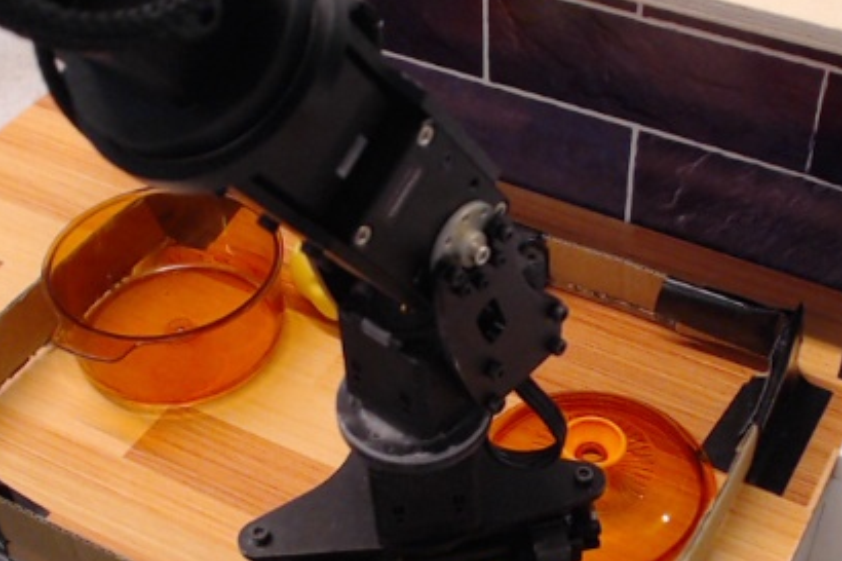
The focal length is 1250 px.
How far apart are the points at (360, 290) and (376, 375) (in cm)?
2.0
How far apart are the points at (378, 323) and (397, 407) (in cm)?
2.4
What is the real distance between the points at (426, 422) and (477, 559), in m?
0.082
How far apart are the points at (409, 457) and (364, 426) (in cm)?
1.5
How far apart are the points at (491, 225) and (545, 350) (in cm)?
5.5
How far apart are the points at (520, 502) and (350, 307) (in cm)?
8.9
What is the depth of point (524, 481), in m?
0.354
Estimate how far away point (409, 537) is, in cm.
33.7
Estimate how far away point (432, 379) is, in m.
0.284
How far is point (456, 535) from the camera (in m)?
0.342
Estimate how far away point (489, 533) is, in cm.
34.6
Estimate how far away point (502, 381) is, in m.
0.296
